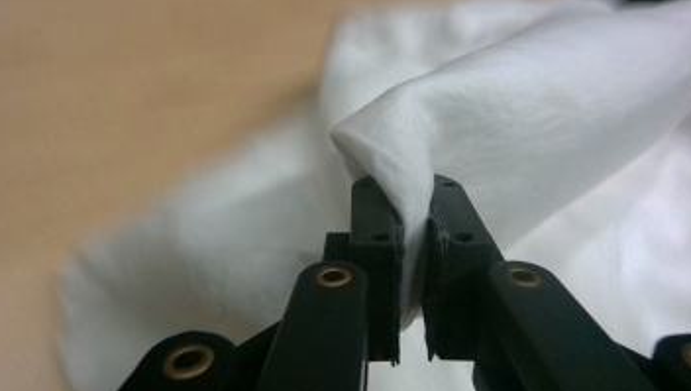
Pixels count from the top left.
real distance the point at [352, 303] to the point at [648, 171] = 31.8 centimeters
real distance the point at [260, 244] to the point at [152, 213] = 4.5 centimeters
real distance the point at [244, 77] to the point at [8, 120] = 10.8 centimeters
